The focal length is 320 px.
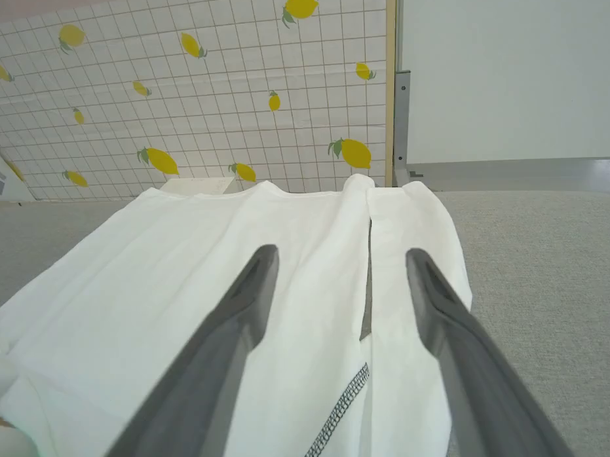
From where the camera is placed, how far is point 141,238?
38.7 cm

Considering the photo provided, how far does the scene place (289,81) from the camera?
0.807 m

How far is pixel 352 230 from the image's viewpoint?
0.340 meters

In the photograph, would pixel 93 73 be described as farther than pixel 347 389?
Yes

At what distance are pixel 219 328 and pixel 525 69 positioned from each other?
1.091m

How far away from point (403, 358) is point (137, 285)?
0.251 m

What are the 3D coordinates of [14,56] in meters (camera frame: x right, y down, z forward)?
(-0.801, -0.474, 0.895)

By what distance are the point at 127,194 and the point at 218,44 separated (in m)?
0.599

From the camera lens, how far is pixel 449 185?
107.3cm

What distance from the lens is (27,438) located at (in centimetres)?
20.2

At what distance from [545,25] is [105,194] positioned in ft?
4.570

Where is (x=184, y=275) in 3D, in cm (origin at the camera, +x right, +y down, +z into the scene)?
(-11.6, 4.5, 31.9)

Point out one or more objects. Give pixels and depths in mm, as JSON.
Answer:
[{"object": "lemon-patterned wall", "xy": [206, 102], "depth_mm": 882}, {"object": "folded sleeve", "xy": [342, 254], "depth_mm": 309}]

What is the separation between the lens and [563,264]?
0.902ft

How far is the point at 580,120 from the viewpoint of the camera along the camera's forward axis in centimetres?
87.6

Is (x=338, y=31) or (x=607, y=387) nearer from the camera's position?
(x=607, y=387)

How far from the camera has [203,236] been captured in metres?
0.373

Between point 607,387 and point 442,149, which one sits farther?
point 442,149
